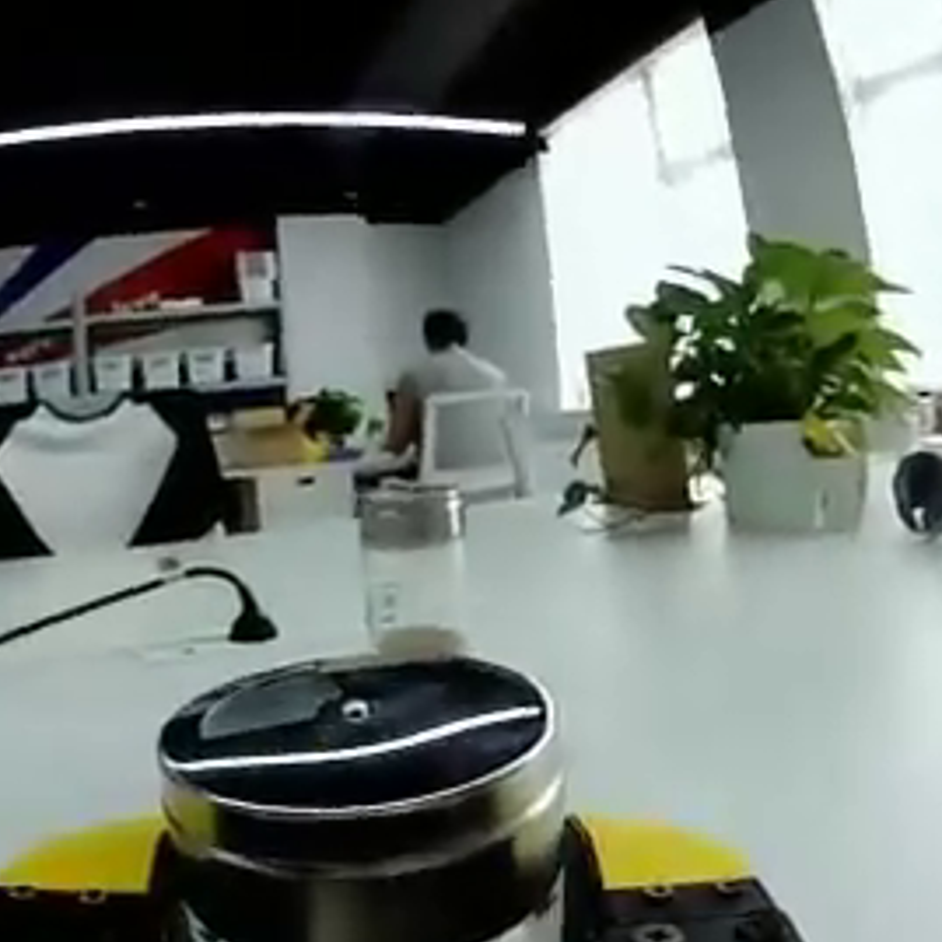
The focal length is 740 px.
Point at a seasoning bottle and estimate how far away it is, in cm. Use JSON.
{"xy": [369, 810], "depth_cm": 7.7}
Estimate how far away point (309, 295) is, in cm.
515.8
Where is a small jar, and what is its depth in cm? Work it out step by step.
Location: (407, 523)
Edge pixels: (365, 572), (463, 572)
Span in pixels = 463 - 365 = 98 px
Real span ≈ 4.9 cm
Depth = focal length * real span / span in pixels = 740 * 4.9 / 98 = 37.0 cm
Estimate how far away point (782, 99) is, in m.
2.273
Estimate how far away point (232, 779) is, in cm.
8.3
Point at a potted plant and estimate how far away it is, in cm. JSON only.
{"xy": [782, 355], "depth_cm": 75.5}
